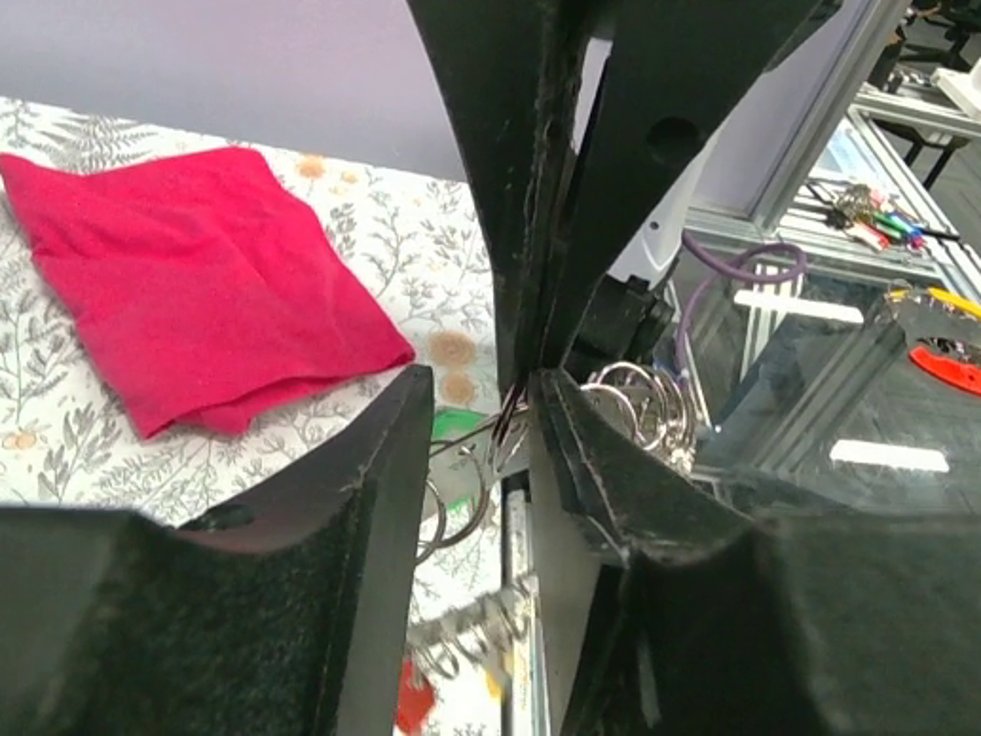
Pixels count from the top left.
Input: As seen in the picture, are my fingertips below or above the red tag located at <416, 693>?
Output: above
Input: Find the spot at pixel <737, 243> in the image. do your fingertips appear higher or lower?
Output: lower
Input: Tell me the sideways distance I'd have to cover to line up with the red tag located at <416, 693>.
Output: 3.7 centimetres to the left
